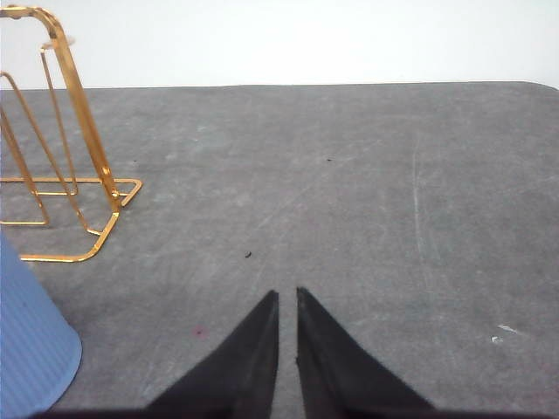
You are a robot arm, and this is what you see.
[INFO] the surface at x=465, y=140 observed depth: 18.9 inches
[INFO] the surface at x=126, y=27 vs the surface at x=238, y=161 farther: The surface at x=126, y=27
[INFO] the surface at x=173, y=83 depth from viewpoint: 27.4 inches
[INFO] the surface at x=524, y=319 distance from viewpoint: 10.0 inches
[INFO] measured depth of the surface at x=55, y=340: 8.6 inches
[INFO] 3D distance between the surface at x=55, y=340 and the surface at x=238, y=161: 10.8 inches
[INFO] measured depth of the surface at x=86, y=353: 9.5 inches
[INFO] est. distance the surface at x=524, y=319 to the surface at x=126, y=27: 26.8 inches
